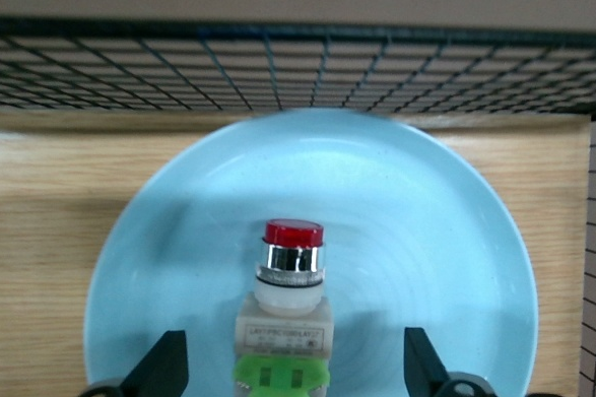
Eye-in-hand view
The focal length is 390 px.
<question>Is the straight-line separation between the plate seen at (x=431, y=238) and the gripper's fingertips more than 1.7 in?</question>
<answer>Yes.</answer>
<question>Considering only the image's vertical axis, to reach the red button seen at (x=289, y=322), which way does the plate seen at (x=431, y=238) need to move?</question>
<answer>Down.</answer>
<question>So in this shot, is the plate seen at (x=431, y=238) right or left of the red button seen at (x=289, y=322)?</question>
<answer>Right.</answer>
